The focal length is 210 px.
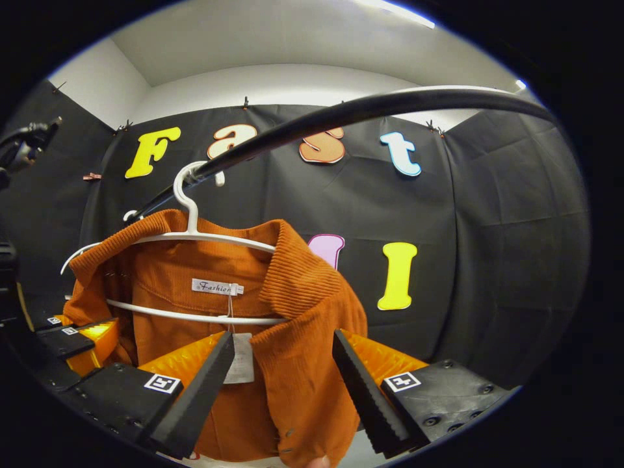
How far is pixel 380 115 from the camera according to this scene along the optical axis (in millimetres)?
100

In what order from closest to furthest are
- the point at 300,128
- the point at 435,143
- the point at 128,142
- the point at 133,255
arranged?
the point at 300,128, the point at 133,255, the point at 128,142, the point at 435,143

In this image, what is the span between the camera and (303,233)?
73.0 cm

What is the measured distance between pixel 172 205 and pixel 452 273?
49.63 inches

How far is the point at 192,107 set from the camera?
0.997 m

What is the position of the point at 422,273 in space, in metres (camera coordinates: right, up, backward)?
(0.470, -0.179, -0.771)

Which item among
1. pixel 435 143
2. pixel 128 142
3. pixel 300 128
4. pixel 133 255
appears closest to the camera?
pixel 300 128

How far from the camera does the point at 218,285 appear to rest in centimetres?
19.6

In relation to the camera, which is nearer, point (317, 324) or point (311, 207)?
point (317, 324)

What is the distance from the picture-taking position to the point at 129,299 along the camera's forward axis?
160mm

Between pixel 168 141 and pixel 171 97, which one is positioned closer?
pixel 168 141

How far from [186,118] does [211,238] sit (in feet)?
3.402

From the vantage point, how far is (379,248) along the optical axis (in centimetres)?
76.4

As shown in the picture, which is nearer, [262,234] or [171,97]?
[262,234]

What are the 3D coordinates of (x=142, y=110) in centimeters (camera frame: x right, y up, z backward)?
(-124.0, 112.1, -89.4)

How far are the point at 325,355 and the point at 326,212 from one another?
0.620 m

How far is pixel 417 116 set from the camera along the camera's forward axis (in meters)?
1.028

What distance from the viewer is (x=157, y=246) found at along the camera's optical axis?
0.582 feet

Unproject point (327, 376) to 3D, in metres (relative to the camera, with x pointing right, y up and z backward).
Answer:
(0.025, -0.183, -0.186)

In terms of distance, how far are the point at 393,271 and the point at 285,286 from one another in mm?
677

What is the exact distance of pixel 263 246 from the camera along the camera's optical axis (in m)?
0.202

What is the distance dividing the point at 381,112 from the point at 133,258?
0.266 metres

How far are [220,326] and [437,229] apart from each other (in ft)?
3.056
